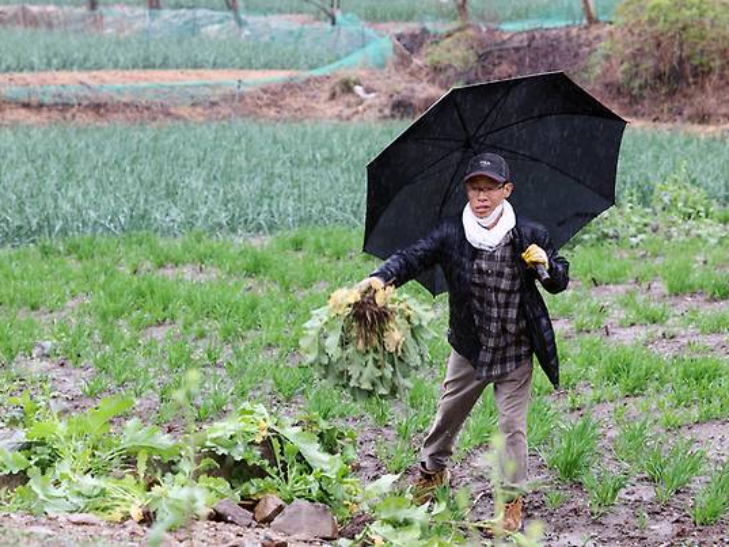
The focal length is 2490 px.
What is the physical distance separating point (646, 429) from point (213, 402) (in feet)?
6.38

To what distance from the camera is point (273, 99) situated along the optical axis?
43452 mm

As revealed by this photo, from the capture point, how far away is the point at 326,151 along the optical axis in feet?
90.8

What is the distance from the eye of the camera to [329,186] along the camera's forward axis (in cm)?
2267

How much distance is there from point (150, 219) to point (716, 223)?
4.51 meters

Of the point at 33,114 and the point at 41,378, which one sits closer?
the point at 41,378

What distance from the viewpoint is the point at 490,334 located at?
343 inches

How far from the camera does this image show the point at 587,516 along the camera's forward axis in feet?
30.4

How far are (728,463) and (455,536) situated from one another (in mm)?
2019

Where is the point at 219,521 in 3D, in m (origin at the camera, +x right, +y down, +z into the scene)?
(-0.45, 0.77, 7.76)

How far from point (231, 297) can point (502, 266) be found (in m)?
6.14

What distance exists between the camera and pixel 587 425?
10.1 meters

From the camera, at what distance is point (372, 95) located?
140 ft

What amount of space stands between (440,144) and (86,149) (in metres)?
17.4

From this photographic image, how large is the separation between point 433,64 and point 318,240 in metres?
31.6

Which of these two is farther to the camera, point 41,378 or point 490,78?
point 490,78

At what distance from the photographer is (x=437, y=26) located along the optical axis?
61.8 m

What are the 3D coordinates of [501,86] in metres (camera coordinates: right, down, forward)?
(0.49, -0.67, 8.94)

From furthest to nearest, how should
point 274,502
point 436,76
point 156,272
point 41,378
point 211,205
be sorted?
point 436,76 → point 211,205 → point 156,272 → point 41,378 → point 274,502

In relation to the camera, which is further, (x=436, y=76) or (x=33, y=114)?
(x=436, y=76)

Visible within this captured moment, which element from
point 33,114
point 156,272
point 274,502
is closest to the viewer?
point 274,502

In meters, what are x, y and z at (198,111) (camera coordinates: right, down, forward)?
(-2.73, -2.67, 41.12)

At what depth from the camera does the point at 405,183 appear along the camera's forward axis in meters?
9.25
